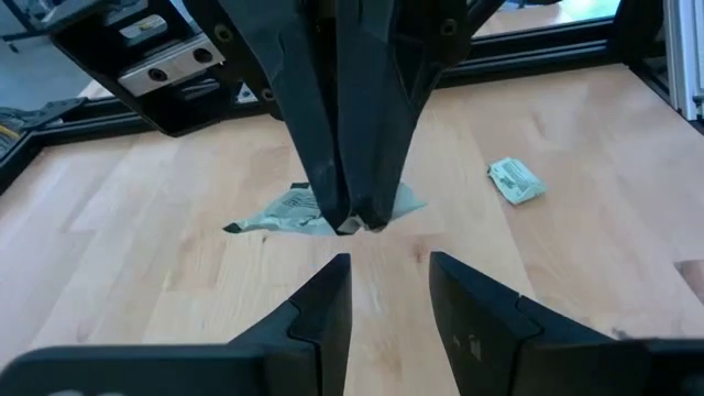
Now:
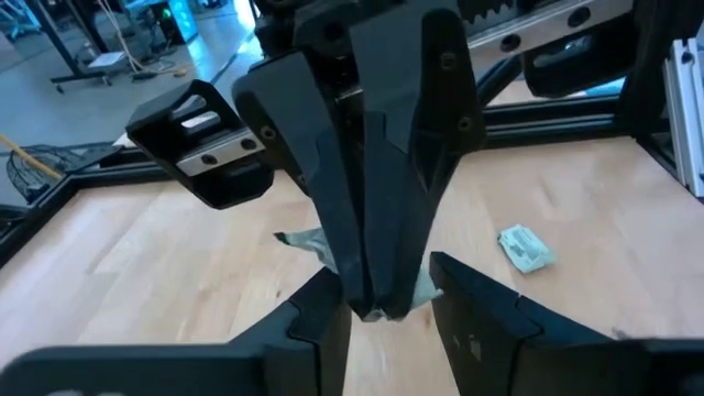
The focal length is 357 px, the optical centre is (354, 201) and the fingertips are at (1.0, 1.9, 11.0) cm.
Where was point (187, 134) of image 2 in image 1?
[128, 46]
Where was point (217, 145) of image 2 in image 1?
[165, 57]
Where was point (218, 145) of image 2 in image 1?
[166, 57]
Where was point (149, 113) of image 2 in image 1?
[75, 10]
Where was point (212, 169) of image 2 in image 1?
[163, 88]
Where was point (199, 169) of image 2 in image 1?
[147, 88]
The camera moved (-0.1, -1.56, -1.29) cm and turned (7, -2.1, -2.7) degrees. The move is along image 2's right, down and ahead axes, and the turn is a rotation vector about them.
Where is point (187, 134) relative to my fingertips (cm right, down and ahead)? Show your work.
Match in image 1: (128, 46)
Lens distortion: small
With the camera's turn undone = (128, 46) rotated by (-7, 2.1, 2.7) degrees = (161, 89)
Parallax in y = 89 − 134 = -45 px
Pixels from centre = 89 − 201 = -112 px
Depth = (focal length × move down − pixels from centre × move ahead) ÷ parallax = (357 × (-1.56) − (-112) × (-1.29)) ÷ (-45) = (-556.92 − 144.48) ÷ (-45) = -701.4 ÷ (-45) = 15.6 cm
Right of the camera = (x − centre x) × depth ÷ focal length = (187 − 354) × 15.6 ÷ 357 = -7.3 cm
Down from the camera = (y − centre y) × depth ÷ focal length = (134 − 201) × 15.6 ÷ 357 = -2.9 cm
From the fingertips = (right, down, depth) − fingertips = (-7.3, -2.9, 15.6) − (1.0, 1.9, 11.0) = (-8.3, -4.8, 4.6) cm
Between the fingers? no
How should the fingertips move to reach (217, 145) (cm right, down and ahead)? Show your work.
Match in image 1: (165, 57)
Lens distortion: small
With the camera's turn undone = (165, 57) rotated by (-7, 2.1, 2.7) degrees = (194, 100)
Parallax in y = 100 − 145 = -45 px
Pixels from centre = 100 − 201 = -101 px
Depth = (focal length × move down − pixels from centre × move ahead) ÷ parallax = (357 × (-1.56) − (-101) × (-1.29)) ÷ (-45) = (-556.92 − 130.29) ÷ (-45) = -687.21 ÷ (-45) = 15.3 cm
Right of the camera = (x − centre x) × depth ÷ focal length = (217 − 354) × 15.3 ÷ 357 = -5.9 cm
Down from the camera = (y − centre y) × depth ÷ focal length = (145 − 201) × 15.3 ÷ 357 = -2.4 cm
From the fingertips = (right, down, depth) − fingertips = (-5.9, -2.4, 15.3) − (1.0, 1.9, 11.0) = (-6.9, -4.3, 4.3) cm
Between the fingers? no
